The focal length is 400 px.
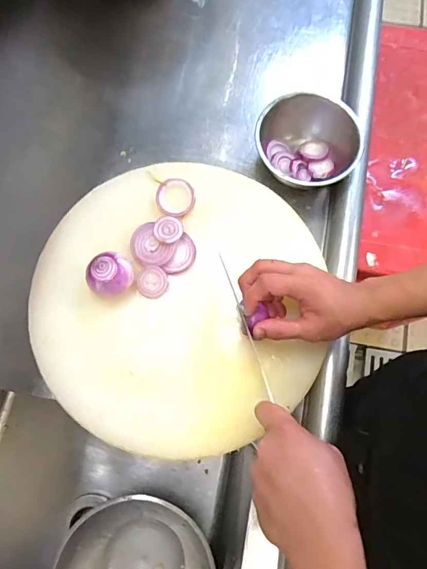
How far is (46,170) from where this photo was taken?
0.610m

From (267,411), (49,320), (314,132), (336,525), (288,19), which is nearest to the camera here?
(336,525)

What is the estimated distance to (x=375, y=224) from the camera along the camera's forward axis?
86.5 cm

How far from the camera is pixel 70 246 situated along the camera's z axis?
495mm

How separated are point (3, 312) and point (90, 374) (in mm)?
207

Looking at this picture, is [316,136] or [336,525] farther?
[316,136]

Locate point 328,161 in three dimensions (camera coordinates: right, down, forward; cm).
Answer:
(17.3, -18.6, 60.0)

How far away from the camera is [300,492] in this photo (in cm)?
31.7

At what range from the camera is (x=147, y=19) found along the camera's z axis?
27.28 inches

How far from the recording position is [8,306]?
22.59 inches

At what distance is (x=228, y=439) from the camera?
44.4 centimetres

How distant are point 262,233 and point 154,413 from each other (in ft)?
0.853

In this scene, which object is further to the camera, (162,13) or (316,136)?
(162,13)

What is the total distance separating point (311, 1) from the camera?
706 mm

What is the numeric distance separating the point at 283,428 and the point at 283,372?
118mm

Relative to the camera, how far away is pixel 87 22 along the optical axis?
0.684 metres

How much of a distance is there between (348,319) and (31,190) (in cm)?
49.1

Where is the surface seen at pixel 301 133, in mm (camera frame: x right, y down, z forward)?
(136, -233, 614)

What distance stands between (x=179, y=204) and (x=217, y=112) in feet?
0.771

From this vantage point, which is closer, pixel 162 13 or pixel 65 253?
pixel 65 253

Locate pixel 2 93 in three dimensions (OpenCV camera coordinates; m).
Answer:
(-0.325, -0.294, 0.613)

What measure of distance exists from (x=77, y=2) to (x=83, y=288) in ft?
1.714

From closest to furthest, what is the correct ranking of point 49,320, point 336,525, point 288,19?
point 336,525
point 49,320
point 288,19
